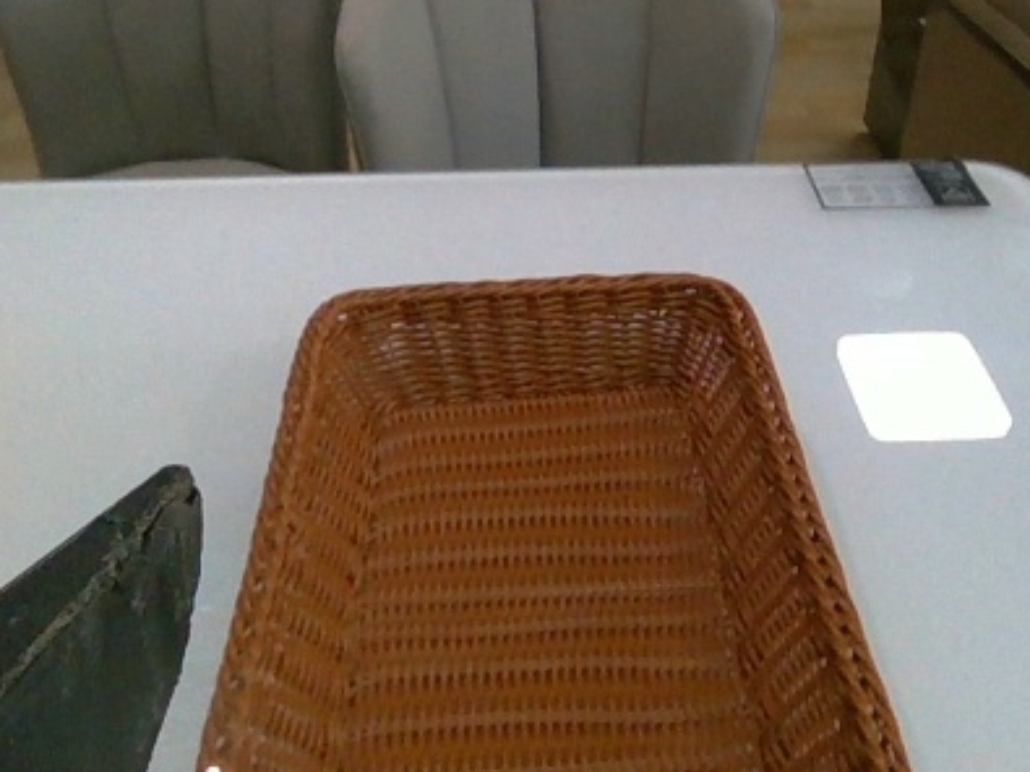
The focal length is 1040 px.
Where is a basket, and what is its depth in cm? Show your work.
Position in the image: (272, 676)
Edge pixels: (243, 579), (843, 579)
Size in pixels = 843 − 243 = 600 px
Physical size ≈ 24.0 cm
Distance = focal length × physical size ÷ size in pixels = 1040 × 24.0 ÷ 600 = 41.6 cm
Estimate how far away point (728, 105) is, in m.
1.120
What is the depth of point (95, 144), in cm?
142.0
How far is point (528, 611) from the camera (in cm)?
46.8
